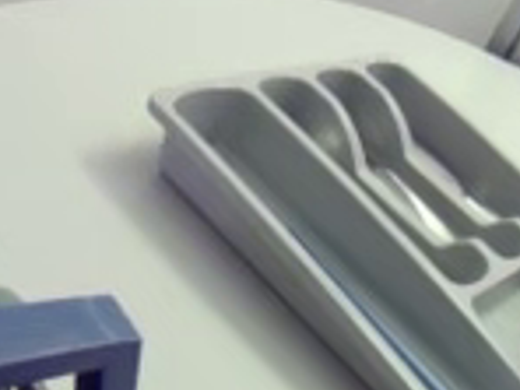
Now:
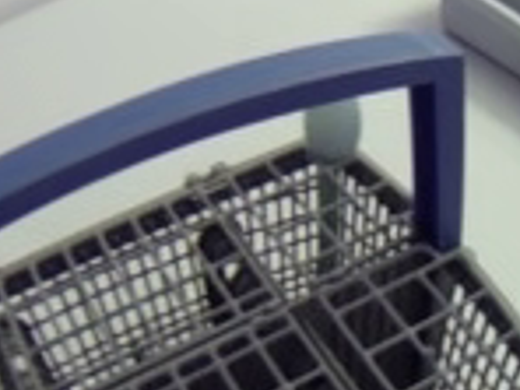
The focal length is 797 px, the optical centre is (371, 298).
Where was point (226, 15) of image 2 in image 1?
out of view
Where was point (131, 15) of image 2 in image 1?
out of view
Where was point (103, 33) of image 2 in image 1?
out of view
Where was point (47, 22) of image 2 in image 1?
out of view
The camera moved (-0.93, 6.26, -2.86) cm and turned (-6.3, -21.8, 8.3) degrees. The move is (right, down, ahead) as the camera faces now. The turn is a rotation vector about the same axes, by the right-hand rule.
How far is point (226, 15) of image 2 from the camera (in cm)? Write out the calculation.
Same point in image 1: out of view, so can't triangulate
Estimated depth ≈ 60.1 cm
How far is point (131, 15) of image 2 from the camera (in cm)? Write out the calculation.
Same point in image 1: out of view, so can't triangulate
Estimated depth ≈ 60.2 cm
